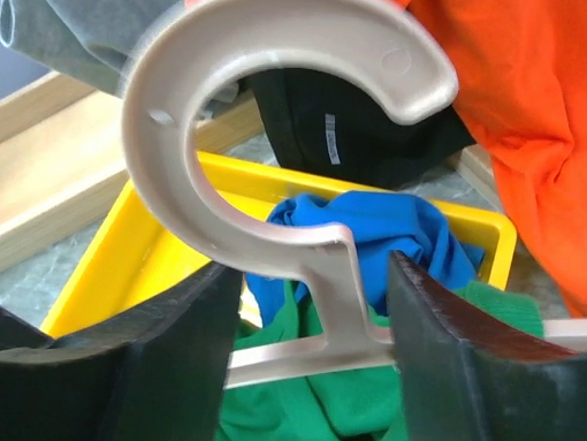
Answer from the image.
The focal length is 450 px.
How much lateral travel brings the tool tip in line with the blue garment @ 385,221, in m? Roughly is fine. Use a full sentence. For the fingers to line up with the blue garment @ 385,221, the hand should shift 0.05 m to the right.
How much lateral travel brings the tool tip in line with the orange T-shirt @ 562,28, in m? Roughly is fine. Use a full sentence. For the fingers to line up with the orange T-shirt @ 562,28, the hand should shift 0.17 m to the right.
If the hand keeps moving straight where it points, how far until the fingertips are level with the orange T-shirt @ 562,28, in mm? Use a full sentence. The gripper's remaining advance to be level with the orange T-shirt @ 562,28 is 225 mm.
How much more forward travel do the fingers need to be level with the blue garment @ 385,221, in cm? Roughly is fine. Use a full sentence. Only counting the approach direction, the blue garment @ 385,221 is forward of the fingertip plane by 12 cm.
